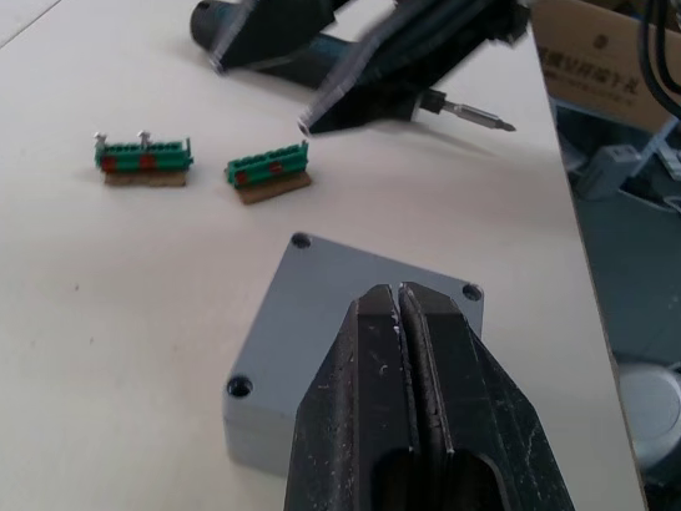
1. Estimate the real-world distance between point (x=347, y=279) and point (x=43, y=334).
About 13.1 cm.
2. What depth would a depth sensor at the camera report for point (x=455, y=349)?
I'd say 6.9 cm.
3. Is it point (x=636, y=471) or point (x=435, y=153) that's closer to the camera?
Point (x=636, y=471) is closer to the camera.
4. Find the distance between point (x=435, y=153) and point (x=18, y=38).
I'd say 29.4 cm.
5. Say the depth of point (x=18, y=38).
33.3 cm from the camera.
